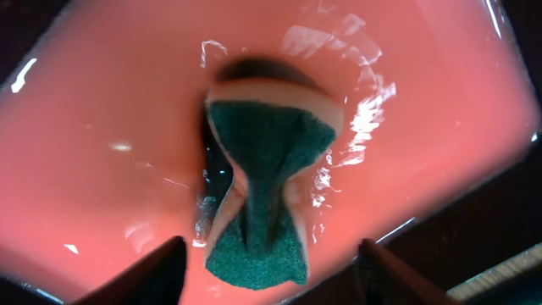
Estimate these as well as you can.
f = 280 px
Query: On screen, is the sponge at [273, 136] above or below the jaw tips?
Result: above
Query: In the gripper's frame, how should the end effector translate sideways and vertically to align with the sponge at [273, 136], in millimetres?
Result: right by 2 mm / up by 36 mm
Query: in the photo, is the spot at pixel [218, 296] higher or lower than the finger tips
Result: lower
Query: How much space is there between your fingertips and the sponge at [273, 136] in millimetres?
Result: 39 mm
